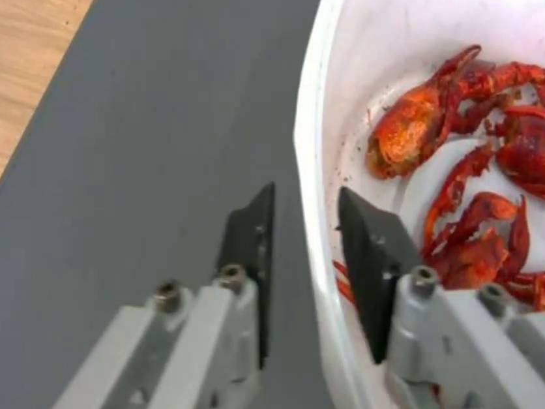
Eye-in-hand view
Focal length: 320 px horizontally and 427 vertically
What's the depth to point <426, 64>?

18cm

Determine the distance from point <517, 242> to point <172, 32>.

22cm

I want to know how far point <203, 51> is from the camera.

21cm

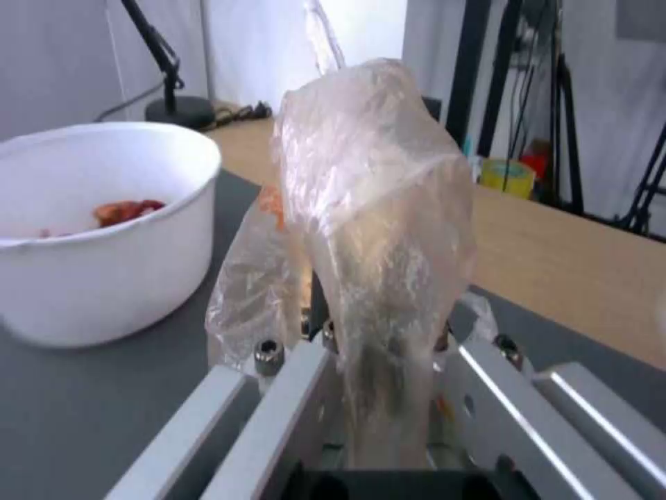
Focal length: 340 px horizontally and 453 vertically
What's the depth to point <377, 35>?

65cm

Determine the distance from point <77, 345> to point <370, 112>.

34cm

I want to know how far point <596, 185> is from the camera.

236cm

